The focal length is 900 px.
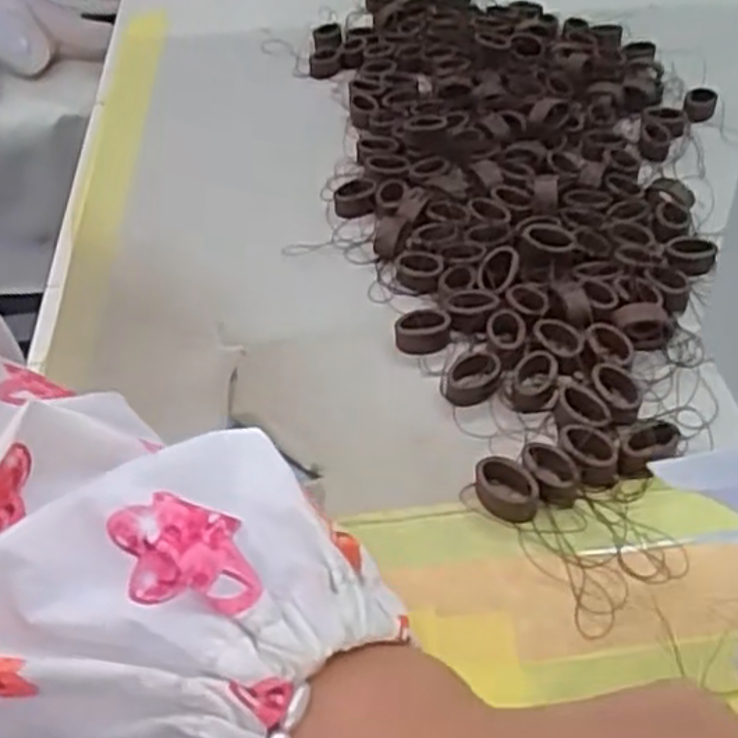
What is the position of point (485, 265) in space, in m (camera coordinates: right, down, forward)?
(0.046, -0.041, 0.351)

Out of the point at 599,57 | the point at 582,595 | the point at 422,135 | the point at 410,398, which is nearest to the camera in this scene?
the point at 582,595

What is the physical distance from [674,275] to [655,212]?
0.182 feet

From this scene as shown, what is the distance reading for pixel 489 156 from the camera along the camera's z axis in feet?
1.338

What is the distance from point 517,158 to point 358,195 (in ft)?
0.251

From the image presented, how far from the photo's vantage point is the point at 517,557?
0.267m

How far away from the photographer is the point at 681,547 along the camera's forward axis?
0.857 ft

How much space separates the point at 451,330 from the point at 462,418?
3.7 cm

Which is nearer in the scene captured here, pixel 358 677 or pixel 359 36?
pixel 358 677

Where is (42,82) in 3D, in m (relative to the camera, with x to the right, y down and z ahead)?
(-0.245, -0.216, 0.686)

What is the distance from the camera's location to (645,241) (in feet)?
1.175

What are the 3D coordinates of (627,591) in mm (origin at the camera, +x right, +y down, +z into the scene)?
(74, 63, 255)

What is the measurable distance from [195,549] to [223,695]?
1.18 inches

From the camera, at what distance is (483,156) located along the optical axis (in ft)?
1.339

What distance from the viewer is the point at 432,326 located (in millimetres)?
326

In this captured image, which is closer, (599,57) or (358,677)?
(358,677)

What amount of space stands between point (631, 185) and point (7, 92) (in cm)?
50.1

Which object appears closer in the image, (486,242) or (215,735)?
(215,735)

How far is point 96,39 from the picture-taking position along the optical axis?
2.246 feet

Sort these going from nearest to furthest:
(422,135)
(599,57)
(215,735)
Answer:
(215,735), (422,135), (599,57)

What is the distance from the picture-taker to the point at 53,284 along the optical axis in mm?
385

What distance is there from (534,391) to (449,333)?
4.0 centimetres

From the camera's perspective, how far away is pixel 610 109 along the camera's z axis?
446 mm
